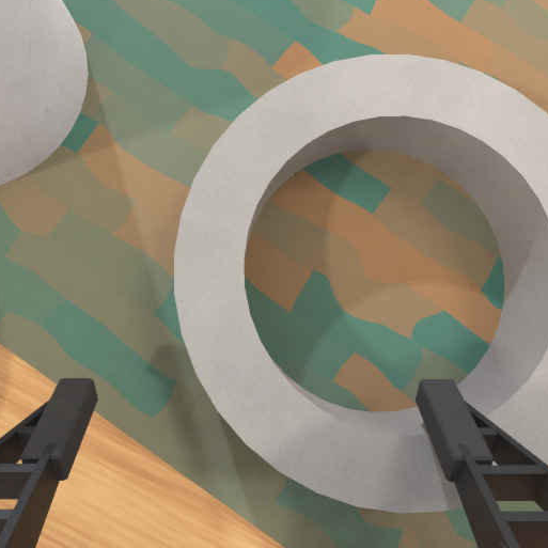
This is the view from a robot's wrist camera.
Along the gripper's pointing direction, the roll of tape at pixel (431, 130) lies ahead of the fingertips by 41 mm.
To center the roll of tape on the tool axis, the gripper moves 45 mm right and 51 mm up.
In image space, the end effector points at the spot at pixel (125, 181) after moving up.
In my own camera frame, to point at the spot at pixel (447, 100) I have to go up.
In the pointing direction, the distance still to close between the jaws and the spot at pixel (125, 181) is 48 mm.
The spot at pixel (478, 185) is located 84 mm from the end effector's fingertips.
